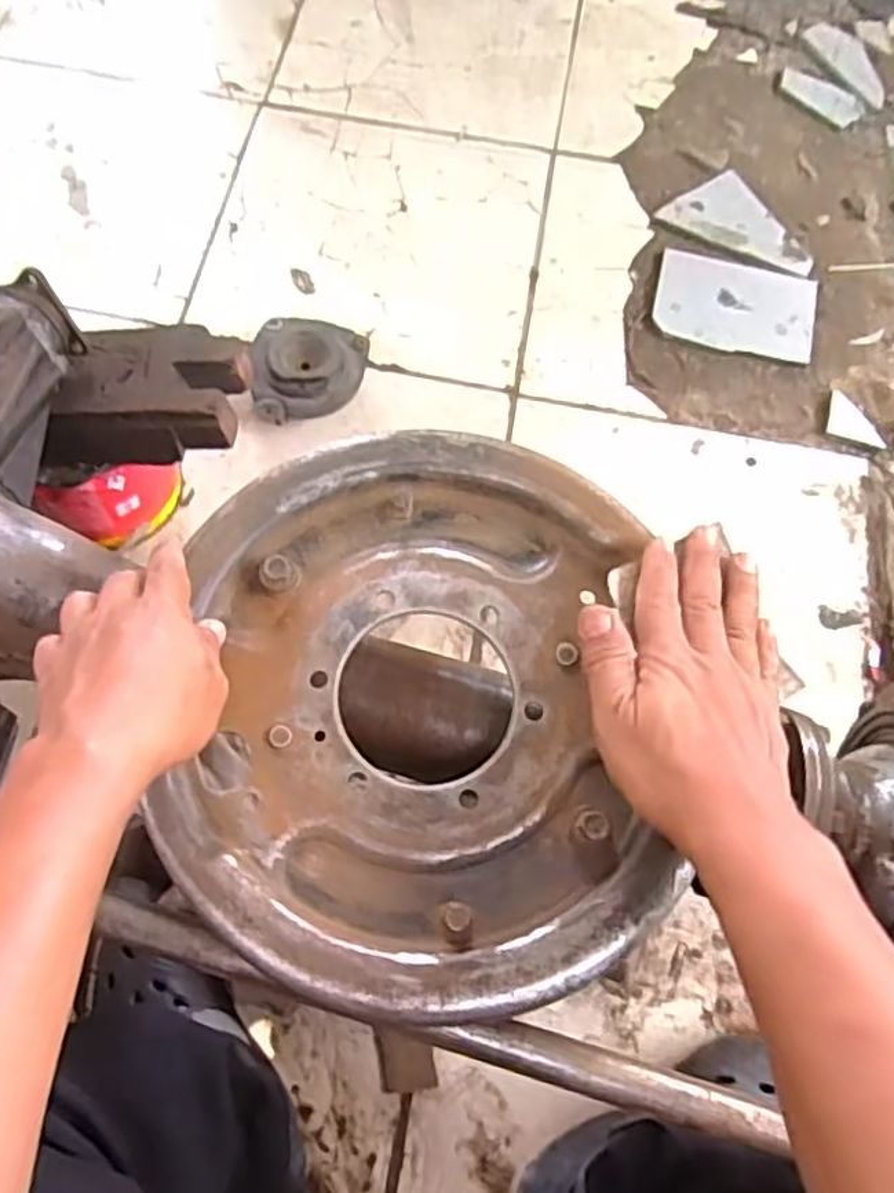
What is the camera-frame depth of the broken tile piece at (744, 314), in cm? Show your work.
Edge pixels: (654, 291), (814, 325)
Actual span parallel to the image plane ≈ 20.4 cm
Span in the image = √((814 − 654)² + (325 − 291)²) = 164 px
Focal length ≈ 820 px
Depth = focal length × actual span ÷ span in the image = 820 × 20.4 ÷ 164 = 102.0 cm
